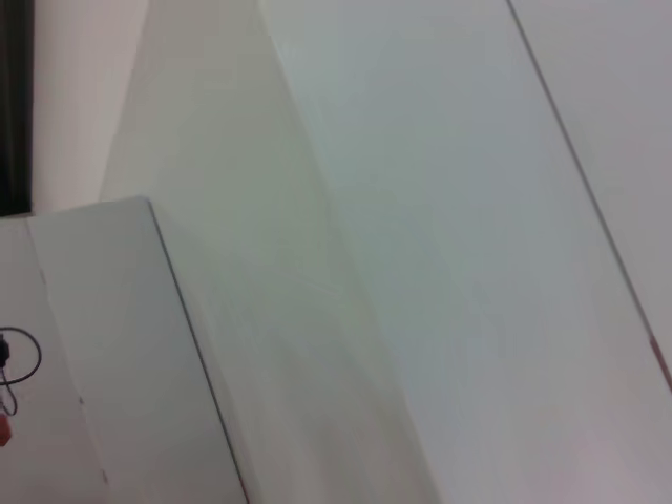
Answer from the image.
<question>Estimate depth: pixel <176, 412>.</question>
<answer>140.7 centimeters</answer>
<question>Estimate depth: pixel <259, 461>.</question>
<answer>131.7 centimeters</answer>
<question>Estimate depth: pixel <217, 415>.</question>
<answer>144.9 centimeters</answer>
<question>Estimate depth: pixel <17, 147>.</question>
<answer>258.0 centimeters</answer>
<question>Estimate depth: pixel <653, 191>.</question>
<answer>43.4 centimeters</answer>
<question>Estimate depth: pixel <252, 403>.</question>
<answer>129.2 centimeters</answer>
